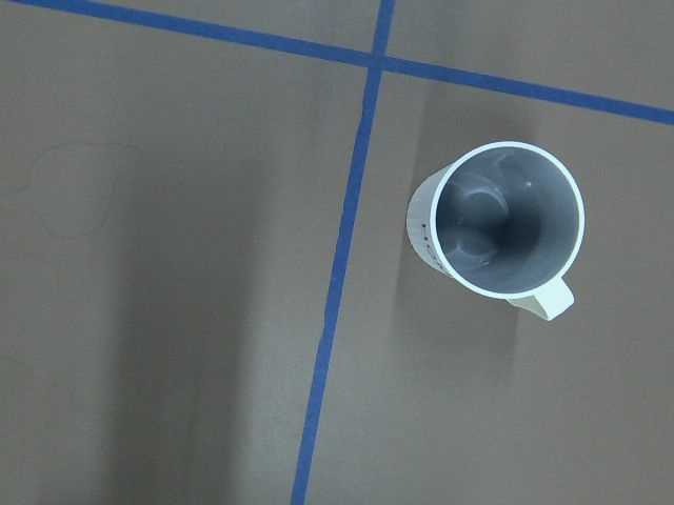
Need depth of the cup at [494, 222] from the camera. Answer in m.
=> 0.350 meters
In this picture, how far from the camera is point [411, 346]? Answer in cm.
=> 35.6 centimeters
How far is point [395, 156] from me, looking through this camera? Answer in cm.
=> 34.8 centimeters
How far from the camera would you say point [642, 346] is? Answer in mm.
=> 361 millimeters
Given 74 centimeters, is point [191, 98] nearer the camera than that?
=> yes
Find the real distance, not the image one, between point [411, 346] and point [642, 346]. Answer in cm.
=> 17.3 centimeters
